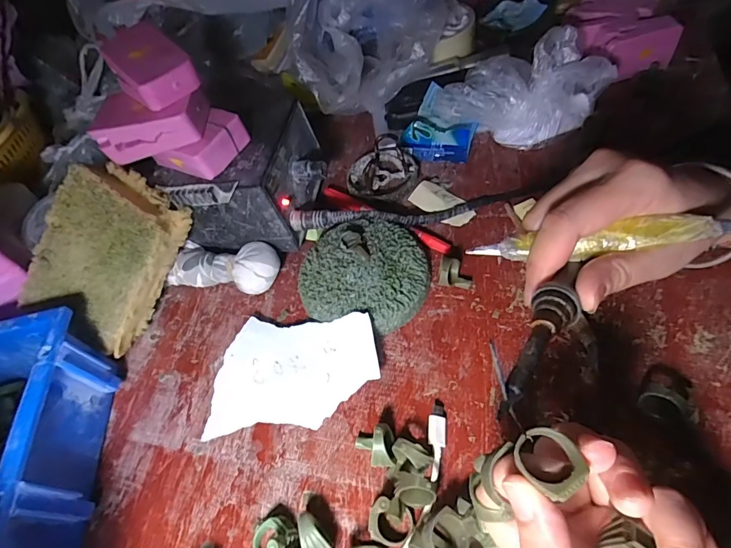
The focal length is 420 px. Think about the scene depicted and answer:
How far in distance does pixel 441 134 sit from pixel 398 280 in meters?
0.167

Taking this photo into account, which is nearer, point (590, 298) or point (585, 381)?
point (590, 298)

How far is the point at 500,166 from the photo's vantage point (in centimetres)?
40.0

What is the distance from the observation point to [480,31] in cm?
50.9

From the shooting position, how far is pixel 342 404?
297mm

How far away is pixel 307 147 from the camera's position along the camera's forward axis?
391mm

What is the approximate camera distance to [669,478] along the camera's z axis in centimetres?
23.8

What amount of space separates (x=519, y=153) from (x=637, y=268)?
0.747 ft

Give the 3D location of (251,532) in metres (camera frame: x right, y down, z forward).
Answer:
(-0.072, 0.163, 0.264)

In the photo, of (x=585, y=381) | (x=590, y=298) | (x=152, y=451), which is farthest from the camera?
(x=152, y=451)

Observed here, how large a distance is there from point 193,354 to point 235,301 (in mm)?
56

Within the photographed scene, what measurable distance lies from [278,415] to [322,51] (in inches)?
15.19

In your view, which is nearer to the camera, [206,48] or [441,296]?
[441,296]

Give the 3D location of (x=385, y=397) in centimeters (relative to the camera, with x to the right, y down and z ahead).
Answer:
(1.4, 8.7, 29.6)

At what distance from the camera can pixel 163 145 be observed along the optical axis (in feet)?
1.045

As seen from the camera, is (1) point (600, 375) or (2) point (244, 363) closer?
(1) point (600, 375)

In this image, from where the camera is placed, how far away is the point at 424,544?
22.1 cm

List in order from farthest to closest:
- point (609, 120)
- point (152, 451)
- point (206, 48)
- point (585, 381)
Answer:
point (206, 48) > point (609, 120) > point (152, 451) > point (585, 381)

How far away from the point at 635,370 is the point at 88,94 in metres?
0.596

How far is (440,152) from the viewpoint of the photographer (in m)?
0.411

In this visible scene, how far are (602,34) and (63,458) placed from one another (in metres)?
0.584

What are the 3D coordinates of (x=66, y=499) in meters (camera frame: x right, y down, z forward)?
(-0.184, 0.139, 0.258)

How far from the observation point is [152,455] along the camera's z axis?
304 millimetres
